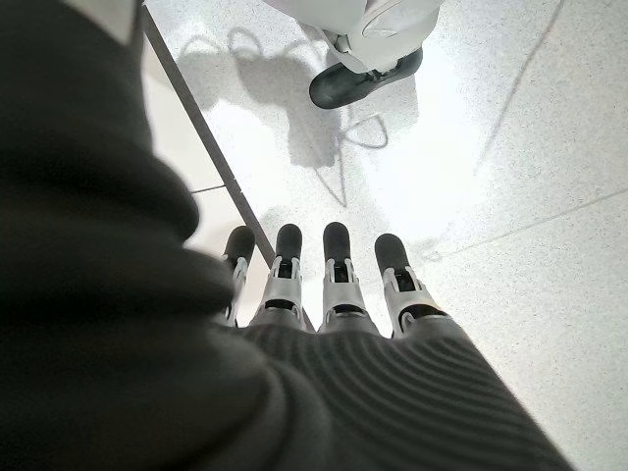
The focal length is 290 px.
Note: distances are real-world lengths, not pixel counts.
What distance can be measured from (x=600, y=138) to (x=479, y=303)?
29.7cm

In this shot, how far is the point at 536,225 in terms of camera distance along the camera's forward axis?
45.7 centimetres

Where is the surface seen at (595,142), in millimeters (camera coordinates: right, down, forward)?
(442, -137, 412)

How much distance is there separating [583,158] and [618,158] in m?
0.05

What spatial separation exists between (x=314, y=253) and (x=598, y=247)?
437 millimetres

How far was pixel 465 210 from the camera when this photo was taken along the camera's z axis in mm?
476

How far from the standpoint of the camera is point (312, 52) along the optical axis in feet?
1.57

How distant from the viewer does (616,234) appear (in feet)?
1.41

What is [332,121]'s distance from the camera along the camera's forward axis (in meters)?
0.49

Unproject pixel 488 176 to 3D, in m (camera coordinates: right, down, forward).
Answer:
(0.312, -0.096, 0.458)

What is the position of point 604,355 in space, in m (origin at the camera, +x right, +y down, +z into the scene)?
(0.513, 0.192, 0.458)

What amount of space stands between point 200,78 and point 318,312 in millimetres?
473

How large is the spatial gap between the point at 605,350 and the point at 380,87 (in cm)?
56.0

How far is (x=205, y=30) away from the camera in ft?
1.66

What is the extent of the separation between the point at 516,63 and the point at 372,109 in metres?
0.20

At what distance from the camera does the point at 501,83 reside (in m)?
0.42

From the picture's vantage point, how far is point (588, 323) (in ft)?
1.51

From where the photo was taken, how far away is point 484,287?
1.617ft
